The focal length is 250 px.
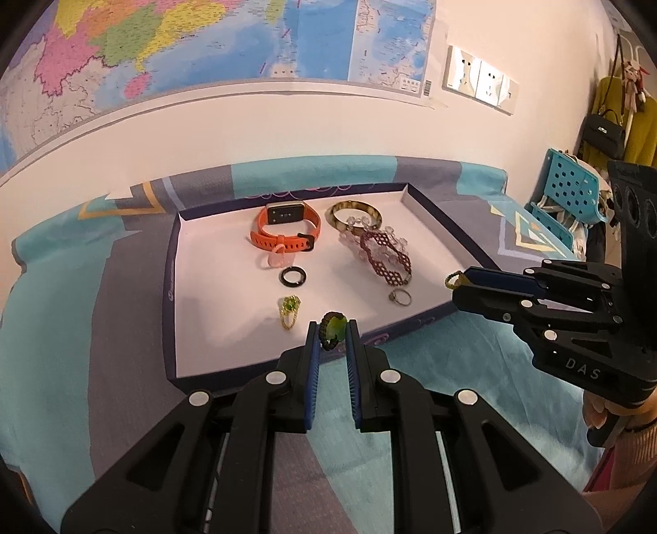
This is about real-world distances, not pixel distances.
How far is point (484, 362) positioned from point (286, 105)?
0.36m

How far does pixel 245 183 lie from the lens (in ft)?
0.99

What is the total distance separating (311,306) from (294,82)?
27.1cm

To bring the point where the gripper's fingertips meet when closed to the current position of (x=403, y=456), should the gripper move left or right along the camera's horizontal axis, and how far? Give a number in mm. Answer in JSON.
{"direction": "right", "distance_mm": 18}

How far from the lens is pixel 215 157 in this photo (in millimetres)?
283

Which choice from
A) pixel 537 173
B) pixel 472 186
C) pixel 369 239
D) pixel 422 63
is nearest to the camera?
pixel 369 239

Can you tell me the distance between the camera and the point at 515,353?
0.18 metres

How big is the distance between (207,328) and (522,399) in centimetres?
26.7

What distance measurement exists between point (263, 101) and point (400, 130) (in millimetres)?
221

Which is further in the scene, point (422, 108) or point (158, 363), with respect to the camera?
point (422, 108)

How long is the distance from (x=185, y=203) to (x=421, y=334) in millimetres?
309

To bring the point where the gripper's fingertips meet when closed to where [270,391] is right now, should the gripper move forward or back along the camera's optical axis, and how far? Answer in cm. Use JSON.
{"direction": "back", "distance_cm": 5.9}

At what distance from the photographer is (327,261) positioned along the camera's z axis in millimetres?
239

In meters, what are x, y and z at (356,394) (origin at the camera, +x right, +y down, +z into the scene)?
(0.009, 0.043, 0.074)

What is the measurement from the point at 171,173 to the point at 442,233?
355 mm

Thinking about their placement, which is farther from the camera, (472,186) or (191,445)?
(472,186)

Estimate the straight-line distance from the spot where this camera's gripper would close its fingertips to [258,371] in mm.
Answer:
53

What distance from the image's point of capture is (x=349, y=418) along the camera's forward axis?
0.14 metres

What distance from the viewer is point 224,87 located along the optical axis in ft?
0.75

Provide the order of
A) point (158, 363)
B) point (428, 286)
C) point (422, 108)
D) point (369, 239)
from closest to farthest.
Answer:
point (158, 363) → point (428, 286) → point (369, 239) → point (422, 108)

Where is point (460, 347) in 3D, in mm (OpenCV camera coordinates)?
(109, 70, 185)

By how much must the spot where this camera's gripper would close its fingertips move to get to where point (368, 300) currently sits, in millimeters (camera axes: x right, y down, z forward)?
(33, -4, 81)

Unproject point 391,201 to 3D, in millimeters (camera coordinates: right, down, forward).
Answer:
(84, -87, 334)

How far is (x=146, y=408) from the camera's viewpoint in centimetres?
11.8

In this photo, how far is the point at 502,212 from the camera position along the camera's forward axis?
0.38 metres

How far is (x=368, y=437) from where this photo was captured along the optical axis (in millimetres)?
131

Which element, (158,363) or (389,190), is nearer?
(158,363)
